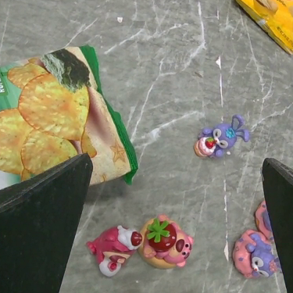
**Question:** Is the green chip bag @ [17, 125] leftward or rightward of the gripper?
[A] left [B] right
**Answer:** A

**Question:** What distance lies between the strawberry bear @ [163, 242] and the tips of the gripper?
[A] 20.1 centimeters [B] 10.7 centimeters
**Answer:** A

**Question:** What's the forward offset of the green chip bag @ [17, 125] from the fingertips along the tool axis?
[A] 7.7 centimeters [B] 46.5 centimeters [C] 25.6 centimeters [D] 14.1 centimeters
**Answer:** A

